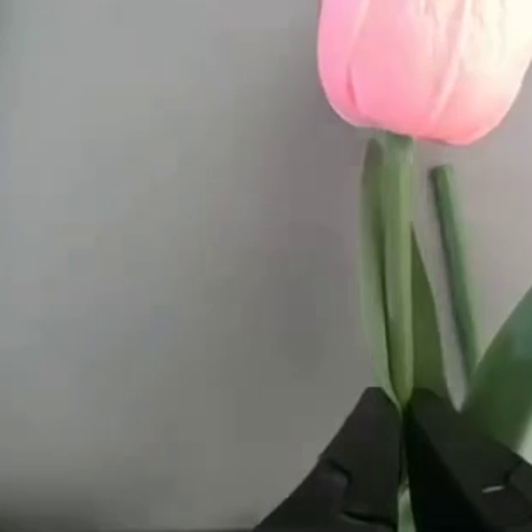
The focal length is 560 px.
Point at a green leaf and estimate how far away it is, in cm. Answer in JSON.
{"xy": [522, 356], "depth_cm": 13.4}
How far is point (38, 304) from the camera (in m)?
0.130
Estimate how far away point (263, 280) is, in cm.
13.3
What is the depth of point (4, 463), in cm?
13.6
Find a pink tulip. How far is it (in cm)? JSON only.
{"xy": [422, 59], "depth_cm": 8.6}
